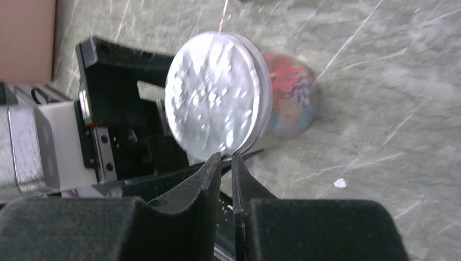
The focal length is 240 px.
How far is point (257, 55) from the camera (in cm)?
14.1
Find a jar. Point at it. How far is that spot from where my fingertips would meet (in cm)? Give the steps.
Where the fingertips would meet: pixel (225, 159), depth: about 14.9 cm
Jar: pixel (239, 107), depth: about 14.1 cm
Forward = object depth - fingertip depth = 14.1 - 14.9 = -0.8 cm
Right of the fingertips: about 0.9 cm
Down from the fingertips: about -3.2 cm
Straight-line distance = sqrt(forward^2 + right^2 + down^2) = sqrt((-0.8)^2 + 0.9^2 + (-3.2)^2) = 3.4 cm
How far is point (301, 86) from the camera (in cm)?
19.9
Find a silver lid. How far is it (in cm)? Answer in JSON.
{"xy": [213, 88], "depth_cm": 14.8}
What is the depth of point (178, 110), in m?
0.167
